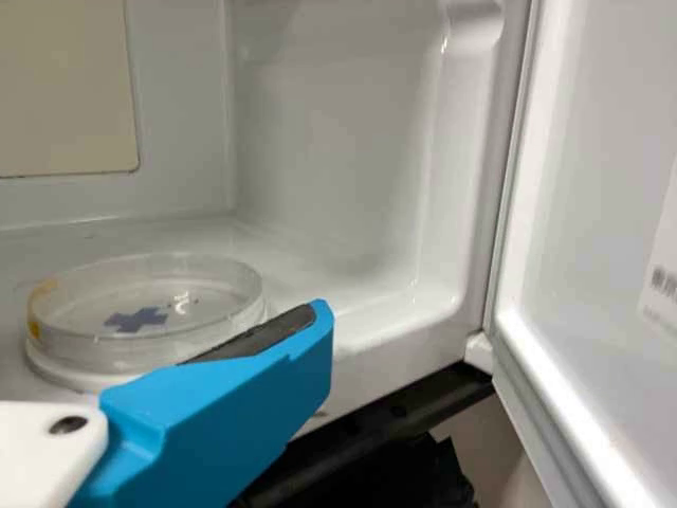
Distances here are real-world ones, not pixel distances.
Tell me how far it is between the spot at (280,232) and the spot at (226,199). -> 7.8 centimetres
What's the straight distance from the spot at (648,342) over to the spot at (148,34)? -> 36.6 centimetres
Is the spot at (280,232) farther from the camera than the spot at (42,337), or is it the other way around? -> the spot at (280,232)
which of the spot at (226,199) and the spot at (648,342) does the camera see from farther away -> the spot at (226,199)
